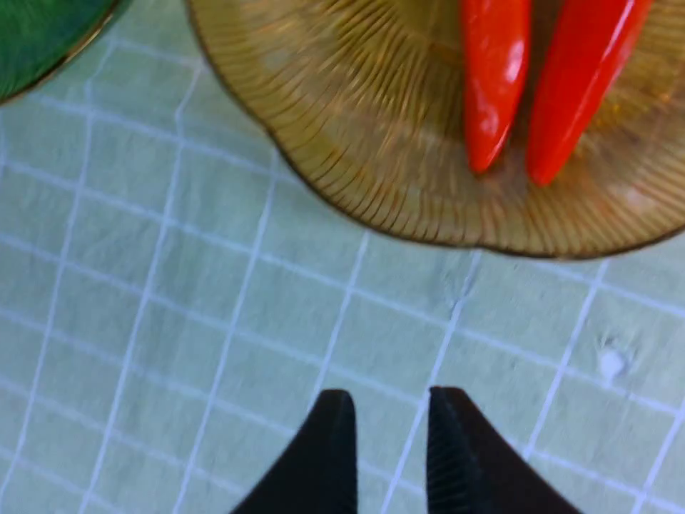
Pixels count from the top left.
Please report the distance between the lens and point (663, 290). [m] 0.255 meters
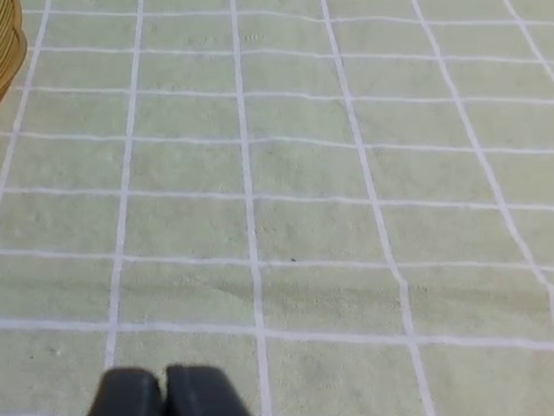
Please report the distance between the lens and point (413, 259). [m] 0.390 meters
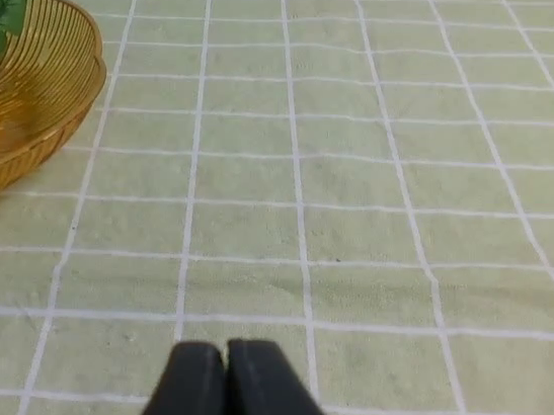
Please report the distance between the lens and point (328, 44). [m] 0.552 meters
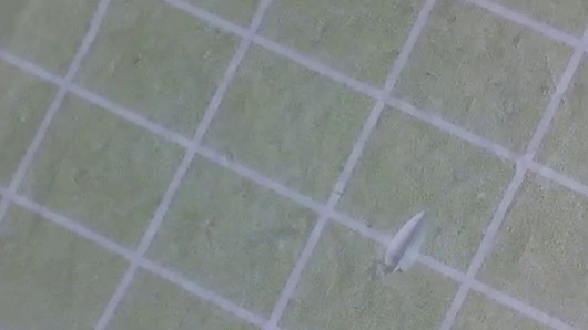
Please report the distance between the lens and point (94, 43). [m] 0.335 meters
